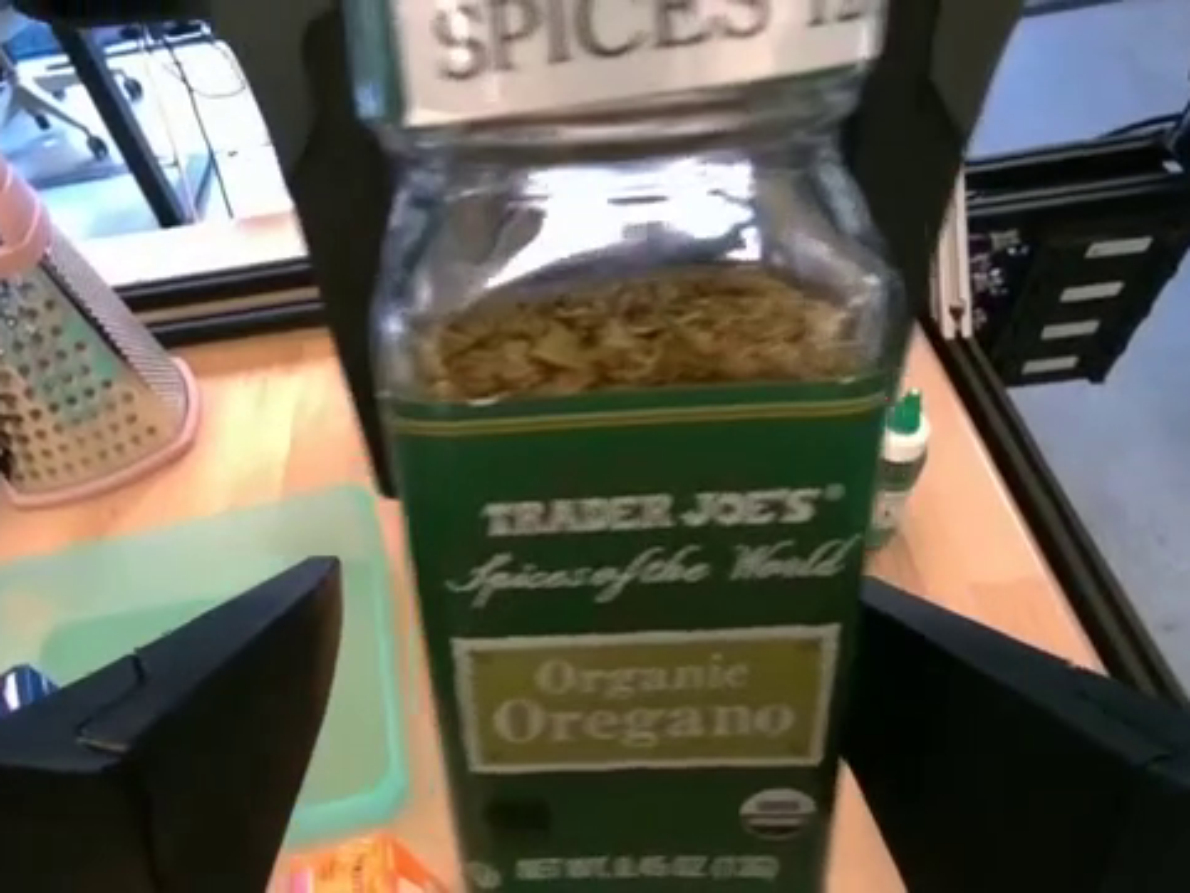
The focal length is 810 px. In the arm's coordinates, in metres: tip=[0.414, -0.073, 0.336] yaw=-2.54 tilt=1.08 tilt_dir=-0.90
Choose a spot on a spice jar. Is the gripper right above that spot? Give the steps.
Spice jar: pixel (640, 321)
Where the gripper would land: (569, 594)
Gap right in the picture ≈ 0.008 m
Gap up in the picture ≈ -0.011 m, after correcting for the viewing angle (in raw pixels, the point is above the landing spot)
Picture right, in the arm's axes = (cos(yaw), sin(yaw)) = (cos(-2.54), sin(-2.54)) = (-0.824, -0.566)
Picture up, in the arm's axes = (-sin(yaw), cos(yaw)) = (0.566, -0.824)
Move = gap right × picture right + gap up × picture up = 0.008 × (-0.824, -0.566) + (-0.011) × (0.566, -0.824) = (-0.013, 0.005) m
Target = tip + move = (0.414, -0.073) + (-0.013, 0.005) = (0.401, -0.068) m
Distance to move = √((-0.013)² + 0.005²) = 0.014 m
Lined up (within 0.02 m)? 0.014 < 0.02, so yes
